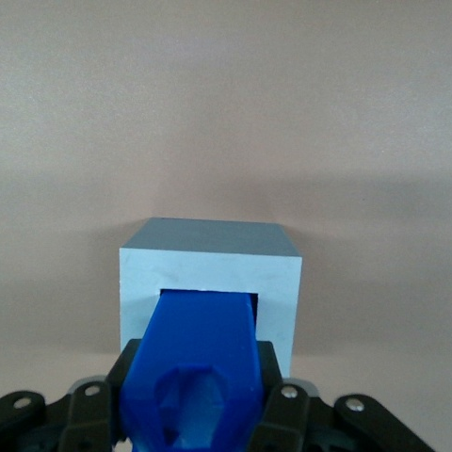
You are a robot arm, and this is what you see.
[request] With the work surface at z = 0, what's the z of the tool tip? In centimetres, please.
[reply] 11.1 cm.
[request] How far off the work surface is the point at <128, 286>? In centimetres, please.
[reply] 7.9 cm.
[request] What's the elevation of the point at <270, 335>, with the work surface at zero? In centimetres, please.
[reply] 7.7 cm.
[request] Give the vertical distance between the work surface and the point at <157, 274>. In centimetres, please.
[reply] 7.9 cm.
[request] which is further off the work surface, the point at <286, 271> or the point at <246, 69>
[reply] The point at <286, 271>.
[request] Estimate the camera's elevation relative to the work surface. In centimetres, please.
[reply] 25.1 cm.
